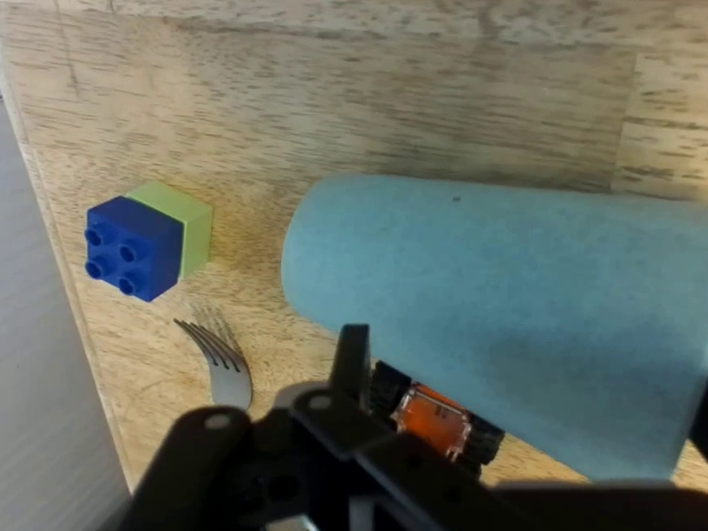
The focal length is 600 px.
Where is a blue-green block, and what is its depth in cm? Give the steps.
Location: (138, 245)
Edges: (87, 212), (203, 267)
Apparent span = √((203 − 87)² + (267 − 212)²) = 128 px
Actual span ≈ 5.3 cm
Distance from the camera = focal length × actual span / apparent span = 600 × 5.3 / 128 = 24.8 cm
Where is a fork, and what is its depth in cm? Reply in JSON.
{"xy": [230, 378], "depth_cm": 30.6}
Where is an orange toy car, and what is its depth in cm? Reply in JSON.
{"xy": [435, 424], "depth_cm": 21.7}
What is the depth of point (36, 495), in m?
1.52
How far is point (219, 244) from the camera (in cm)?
26.9
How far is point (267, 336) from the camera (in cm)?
28.5
